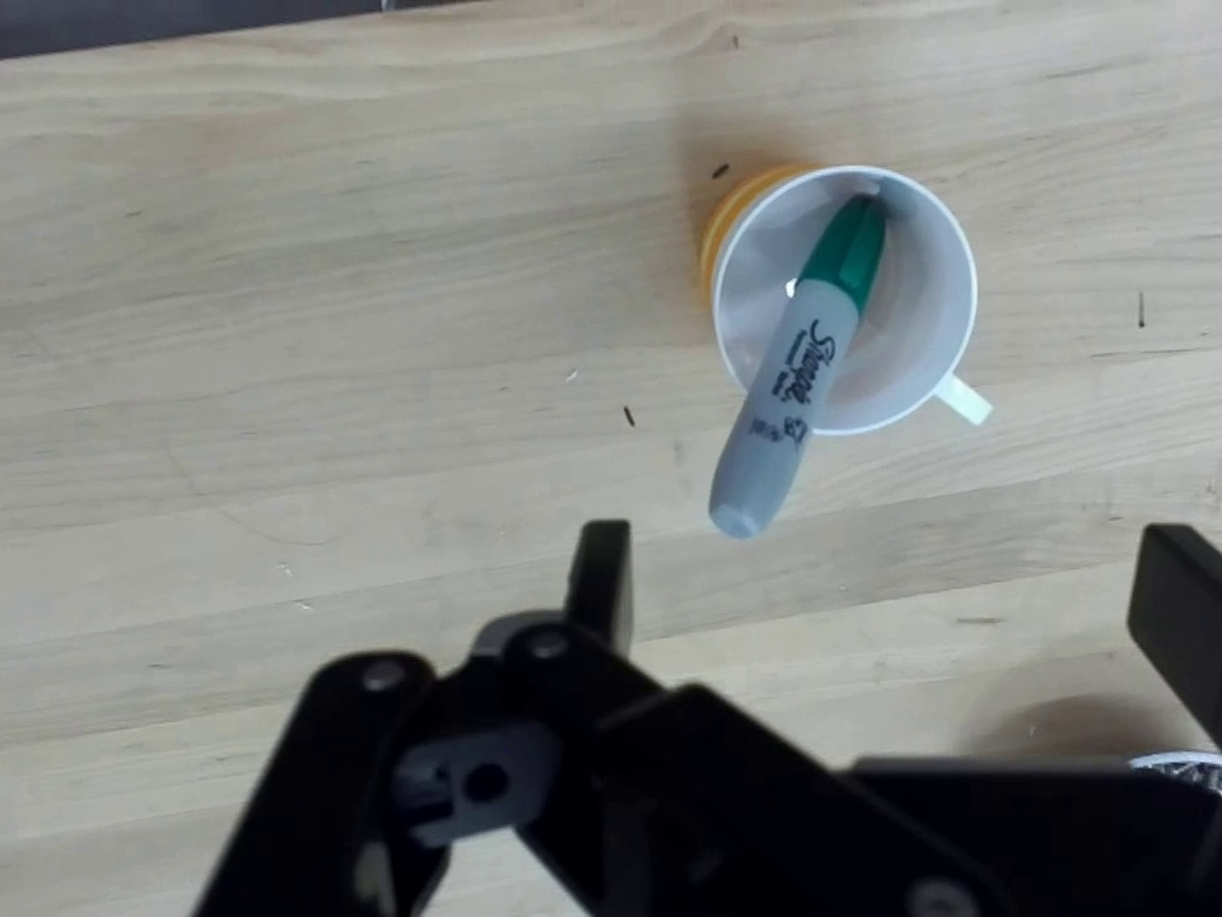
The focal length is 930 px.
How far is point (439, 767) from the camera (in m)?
0.109
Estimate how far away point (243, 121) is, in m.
0.296
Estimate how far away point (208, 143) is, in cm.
29.7
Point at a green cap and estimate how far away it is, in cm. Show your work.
Pixel: (848, 255)
Edge pixels: (824, 232), (879, 262)
Apparent size = sqrt((879 - 824)^2 + (262 - 232)^2) = 63 px
Physical size ≈ 1.9 cm
Distance = focal length * physical size / apparent size = 930 * 1.9 / 63 = 28.0 cm
